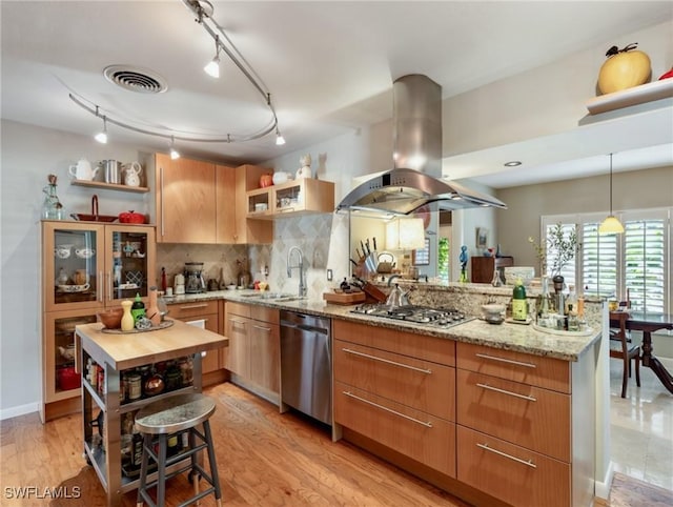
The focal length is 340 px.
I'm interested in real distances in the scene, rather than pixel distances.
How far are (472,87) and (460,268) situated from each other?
1538 mm

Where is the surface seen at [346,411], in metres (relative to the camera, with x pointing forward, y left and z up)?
(2.29, -0.07, -1.07)

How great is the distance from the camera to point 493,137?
87.4 inches

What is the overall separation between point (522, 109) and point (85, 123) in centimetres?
344

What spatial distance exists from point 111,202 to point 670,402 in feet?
18.5

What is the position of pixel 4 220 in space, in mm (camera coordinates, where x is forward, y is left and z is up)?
(2836, 2793, 279)

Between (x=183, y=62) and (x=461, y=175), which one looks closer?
(x=183, y=62)

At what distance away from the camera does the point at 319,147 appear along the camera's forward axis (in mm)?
3514

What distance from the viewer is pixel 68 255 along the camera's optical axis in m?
2.92

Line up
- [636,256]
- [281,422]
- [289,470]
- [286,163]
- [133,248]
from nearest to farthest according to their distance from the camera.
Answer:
[289,470] < [281,422] < [133,248] < [286,163] < [636,256]

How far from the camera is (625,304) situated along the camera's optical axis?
159 inches

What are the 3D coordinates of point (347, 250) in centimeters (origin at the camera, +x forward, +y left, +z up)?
(322, -11, 3)

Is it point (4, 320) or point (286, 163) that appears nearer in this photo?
point (4, 320)

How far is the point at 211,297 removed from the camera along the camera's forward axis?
3457 millimetres

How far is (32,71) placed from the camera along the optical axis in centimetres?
208

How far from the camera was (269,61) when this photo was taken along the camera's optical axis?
6.62ft

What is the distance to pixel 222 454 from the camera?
226cm

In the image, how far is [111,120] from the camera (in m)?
2.81

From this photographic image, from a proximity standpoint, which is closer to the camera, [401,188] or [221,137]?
[401,188]

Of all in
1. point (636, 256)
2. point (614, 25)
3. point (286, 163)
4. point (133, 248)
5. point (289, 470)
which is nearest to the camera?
point (614, 25)

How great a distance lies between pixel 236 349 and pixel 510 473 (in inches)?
99.9

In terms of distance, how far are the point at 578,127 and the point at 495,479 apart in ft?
6.23

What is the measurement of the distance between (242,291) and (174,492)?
227 cm
